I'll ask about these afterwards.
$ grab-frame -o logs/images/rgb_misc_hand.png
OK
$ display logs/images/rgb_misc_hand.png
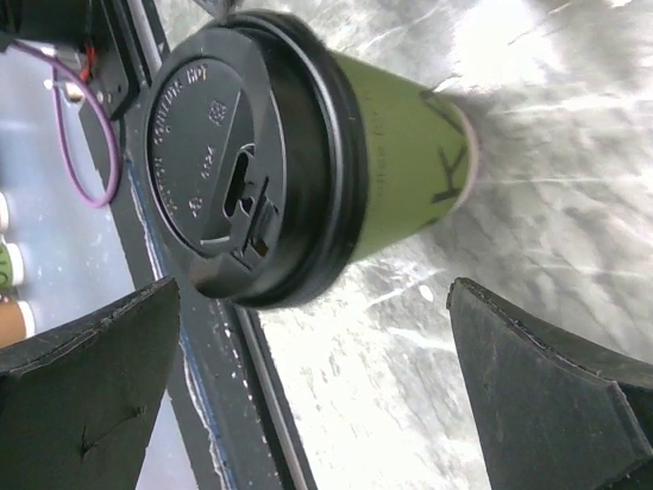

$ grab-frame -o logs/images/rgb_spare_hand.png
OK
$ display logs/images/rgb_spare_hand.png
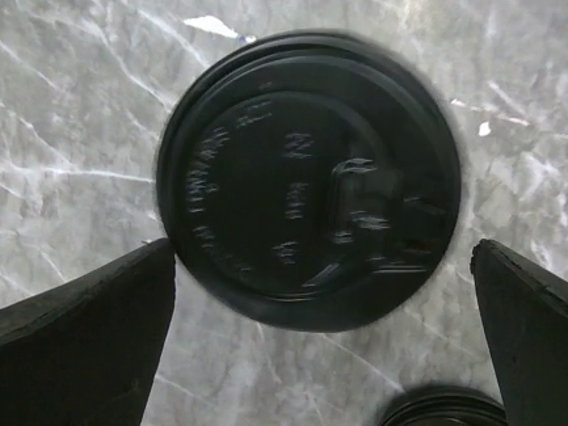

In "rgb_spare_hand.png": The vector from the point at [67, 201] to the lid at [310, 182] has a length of 17.9 cm.
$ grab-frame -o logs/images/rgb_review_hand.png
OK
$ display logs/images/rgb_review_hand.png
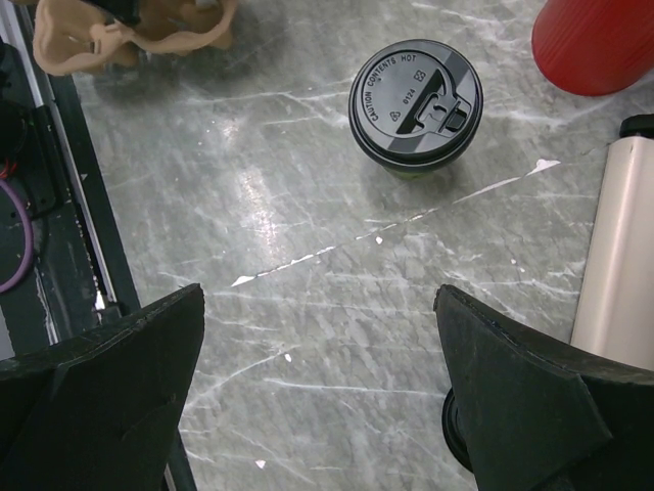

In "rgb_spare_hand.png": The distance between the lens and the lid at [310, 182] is 13.9 cm.
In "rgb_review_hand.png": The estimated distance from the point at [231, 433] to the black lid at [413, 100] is 34.6 cm.
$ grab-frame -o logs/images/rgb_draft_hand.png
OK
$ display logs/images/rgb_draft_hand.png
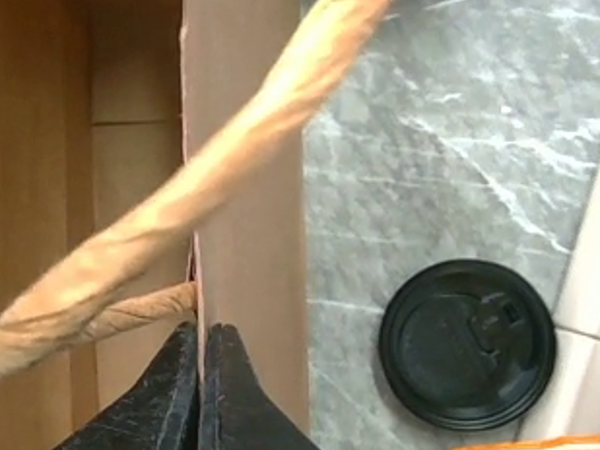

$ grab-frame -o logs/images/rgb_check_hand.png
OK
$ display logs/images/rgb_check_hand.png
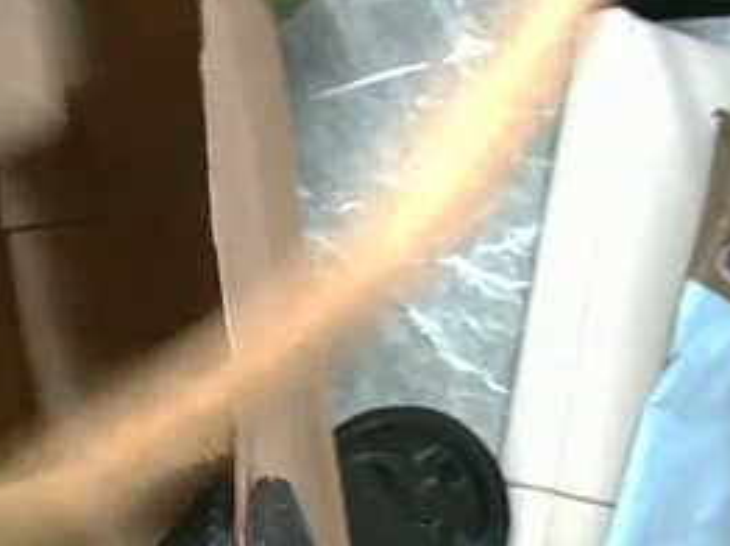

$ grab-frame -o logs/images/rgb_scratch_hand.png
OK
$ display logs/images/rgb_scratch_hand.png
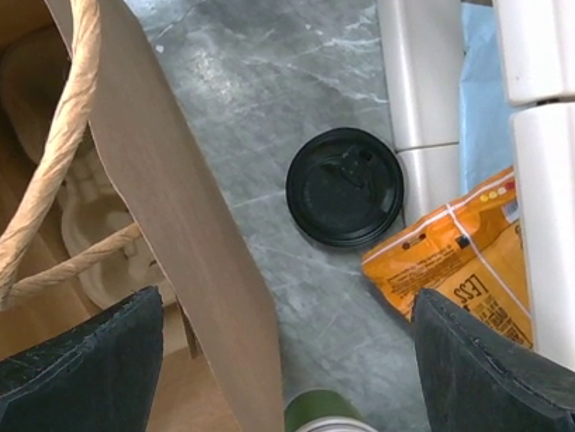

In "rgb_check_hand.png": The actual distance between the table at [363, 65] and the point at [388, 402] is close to 15.7 cm.
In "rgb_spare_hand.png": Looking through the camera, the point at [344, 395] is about 29.8 cm away.
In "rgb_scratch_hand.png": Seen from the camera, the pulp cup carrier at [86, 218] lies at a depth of 41.5 cm.
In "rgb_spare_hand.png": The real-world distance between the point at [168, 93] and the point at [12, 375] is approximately 18.9 cm.
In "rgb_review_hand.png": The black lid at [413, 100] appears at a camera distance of 26.6 cm.
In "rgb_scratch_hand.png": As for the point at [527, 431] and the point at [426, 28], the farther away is the point at [426, 28].
